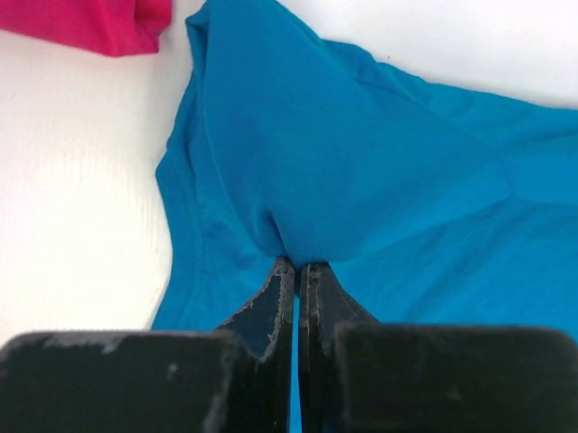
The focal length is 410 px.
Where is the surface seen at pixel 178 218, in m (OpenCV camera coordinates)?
(-0.072, 0.001, 0.271)

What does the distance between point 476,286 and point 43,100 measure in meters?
0.321

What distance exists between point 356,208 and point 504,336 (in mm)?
174

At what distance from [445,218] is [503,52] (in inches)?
5.50

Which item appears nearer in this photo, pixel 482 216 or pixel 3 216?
pixel 3 216

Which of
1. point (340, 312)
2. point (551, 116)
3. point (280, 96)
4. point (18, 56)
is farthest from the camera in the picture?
point (551, 116)

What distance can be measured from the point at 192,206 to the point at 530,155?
219 mm

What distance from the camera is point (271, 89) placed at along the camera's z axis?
0.653 ft

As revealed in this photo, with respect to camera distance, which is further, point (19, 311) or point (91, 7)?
point (19, 311)

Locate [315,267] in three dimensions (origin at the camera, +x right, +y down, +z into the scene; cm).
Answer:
(0.8, 1.6, 12.8)

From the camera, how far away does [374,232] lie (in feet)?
0.671

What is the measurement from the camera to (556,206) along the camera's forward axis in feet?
0.979

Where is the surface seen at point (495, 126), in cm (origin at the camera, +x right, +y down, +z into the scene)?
(14.2, -6.2, 26.9)

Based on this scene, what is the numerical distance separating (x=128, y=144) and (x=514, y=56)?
27.0 centimetres

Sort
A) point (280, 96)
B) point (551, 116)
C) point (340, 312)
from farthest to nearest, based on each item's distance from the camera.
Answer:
point (551, 116) > point (280, 96) > point (340, 312)

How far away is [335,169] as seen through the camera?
0.672 feet

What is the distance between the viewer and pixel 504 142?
262mm

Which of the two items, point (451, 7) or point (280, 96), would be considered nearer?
point (280, 96)

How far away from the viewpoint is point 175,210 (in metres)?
0.270

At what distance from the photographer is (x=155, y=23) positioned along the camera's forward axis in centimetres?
24.1

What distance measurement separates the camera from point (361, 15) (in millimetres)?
260

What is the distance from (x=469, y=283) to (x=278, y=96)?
207 millimetres

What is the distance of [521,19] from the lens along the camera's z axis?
0.272 metres
